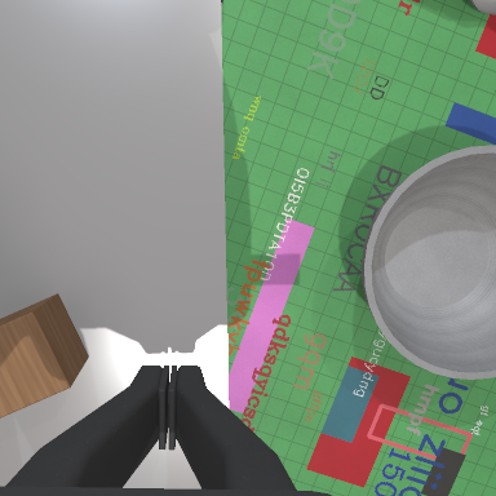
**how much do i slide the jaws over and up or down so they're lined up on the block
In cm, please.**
In the wrist camera view, aligning the jaws with the block takes a move of 5.9 centimetres to the left and 1.3 centimetres up.

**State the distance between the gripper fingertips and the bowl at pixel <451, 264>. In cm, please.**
Distance from the fingertips to the bowl: 14.6 centimetres.

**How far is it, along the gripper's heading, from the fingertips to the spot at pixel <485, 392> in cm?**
Projected onto the approach axis, the distance from the fingertips to the spot at pixel <485, 392> comes to 4.5 centimetres.

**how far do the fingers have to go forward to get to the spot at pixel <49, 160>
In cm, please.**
Projected onto the approach axis, the distance from the fingertips to the spot at pixel <49, 160> comes to 3.7 centimetres.

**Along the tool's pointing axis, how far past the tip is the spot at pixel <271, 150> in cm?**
Ignoring sideways offset, the spot at pixel <271, 150> is ahead of the fingertips along the tool axis by 4.2 centimetres.

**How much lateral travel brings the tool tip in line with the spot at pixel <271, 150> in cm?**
I need to move sideways to line up with the spot at pixel <271, 150>, and the move is 4.5 centimetres to the right.

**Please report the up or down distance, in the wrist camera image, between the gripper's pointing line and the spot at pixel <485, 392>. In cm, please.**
The up/down offset of the spot at pixel <485, 392> from the tool axis, in the end effector's frame, is 2.1 centimetres down.

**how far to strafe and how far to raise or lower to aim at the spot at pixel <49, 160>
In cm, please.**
To line the gripper up with the spot at pixel <49, 160>, it should move 5.8 centimetres to the left and 9.4 centimetres up.

